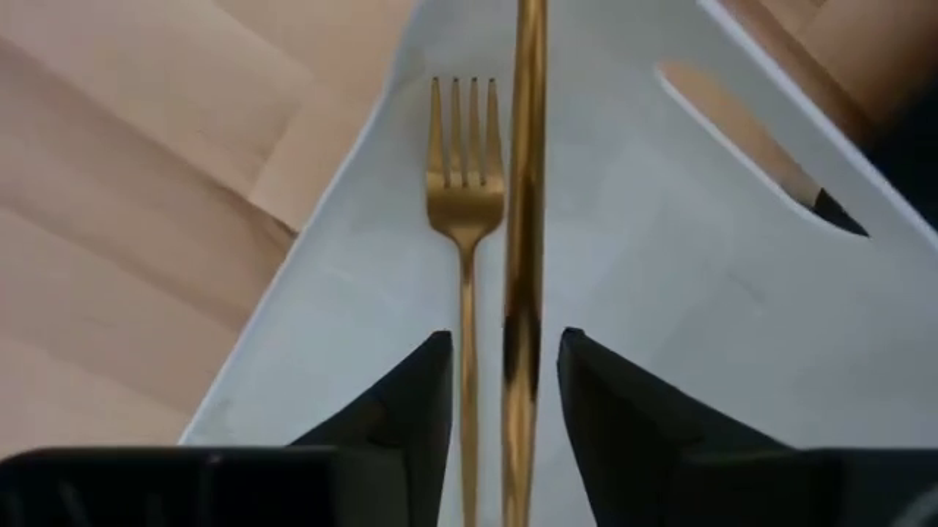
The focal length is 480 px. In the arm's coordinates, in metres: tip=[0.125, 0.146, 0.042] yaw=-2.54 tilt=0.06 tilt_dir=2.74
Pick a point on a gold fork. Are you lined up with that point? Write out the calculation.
Gold fork: pixel (462, 205)
Spot straight below the gripper: (493, 256)
Error right in the picture ≈ -0.011 m
Error up in the picture ≈ 0.021 m
Picture right, in the arm's axes = (cos(yaw), sin(yaw)) = (cos(-2.54), sin(-2.54)) = (-0.824, -0.566)
Picture up, in the arm's axes = (-sin(yaw), cos(yaw)) = (0.566, -0.824)
Move = error right × picture right + error up × picture up = -0.011 × (-0.824, -0.566) + 0.021 × (0.566, -0.824) = (0.021, -0.011) m
New position = tip + move = (0.125, 0.146) + (0.021, -0.011) = (0.146, 0.135) m
Length of the move = √(0.021² + (-0.011)²) = 0.024 m
Lined up (within 0.02 m)? 0.024 ≥ 0.02, so no
